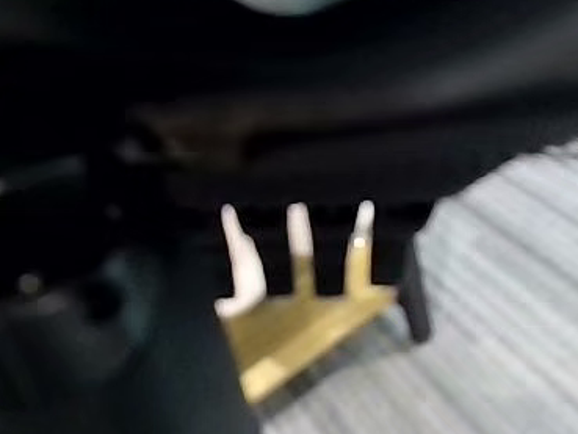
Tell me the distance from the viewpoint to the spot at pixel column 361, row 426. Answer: 526 millimetres
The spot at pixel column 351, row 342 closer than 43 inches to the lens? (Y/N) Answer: Y
